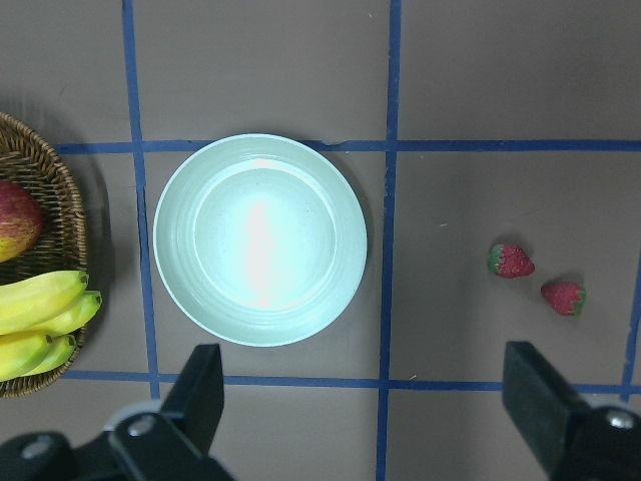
Question: Nudging the strawberry located at (508, 261) sideways with fingers on its right side in the camera's view: toward the gripper or away from the gripper?
[A] away from the gripper
[B] toward the gripper
Answer: B

Question: Hooking the strawberry located at (508, 261) and towing it rightward across the picture would take it which way, toward the centre or away from the centre?
[A] away from the centre
[B] toward the centre
Answer: A

